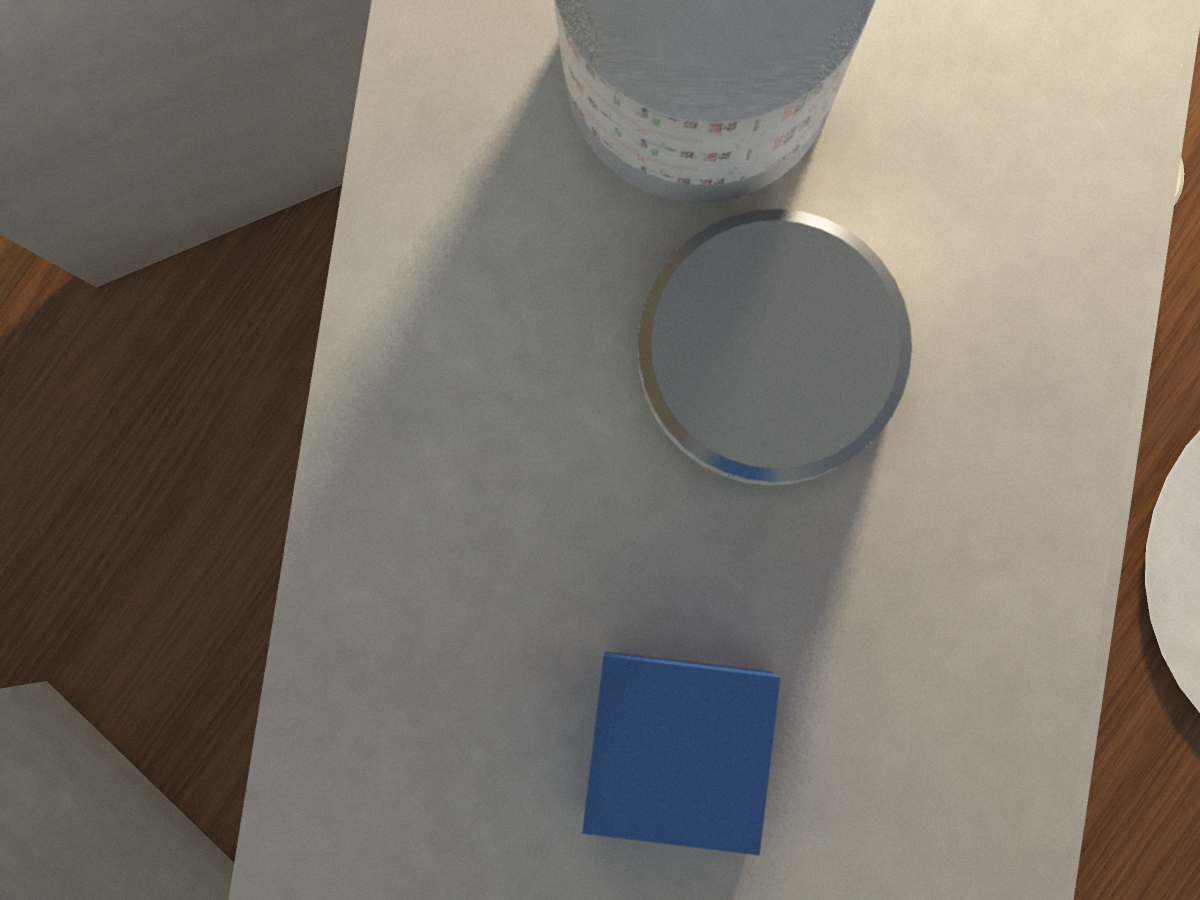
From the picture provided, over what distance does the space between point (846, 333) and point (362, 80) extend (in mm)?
179

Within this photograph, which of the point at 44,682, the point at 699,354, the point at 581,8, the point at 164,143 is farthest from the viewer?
the point at 44,682

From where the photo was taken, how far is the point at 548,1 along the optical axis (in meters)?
0.88

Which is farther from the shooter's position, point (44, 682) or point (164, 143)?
point (44, 682)

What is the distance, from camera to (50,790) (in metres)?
1.27

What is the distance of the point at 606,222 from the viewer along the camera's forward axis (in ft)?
2.88

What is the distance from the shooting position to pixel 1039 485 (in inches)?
34.34

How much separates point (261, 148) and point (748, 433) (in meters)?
0.54

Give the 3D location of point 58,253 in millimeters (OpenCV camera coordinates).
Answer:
(-270, -98, 1359)

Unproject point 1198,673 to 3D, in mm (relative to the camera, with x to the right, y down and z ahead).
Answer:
(320, 120, 1455)

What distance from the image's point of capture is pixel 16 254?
83.26 inches

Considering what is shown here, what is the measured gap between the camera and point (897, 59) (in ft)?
2.88

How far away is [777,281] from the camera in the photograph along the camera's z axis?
0.84 metres

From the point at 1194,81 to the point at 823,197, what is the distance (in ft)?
2.21

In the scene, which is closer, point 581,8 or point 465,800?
point 581,8

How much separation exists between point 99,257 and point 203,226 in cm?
6.2

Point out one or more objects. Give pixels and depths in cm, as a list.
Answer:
- block (681,753): 81.6 cm

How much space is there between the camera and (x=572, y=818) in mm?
869
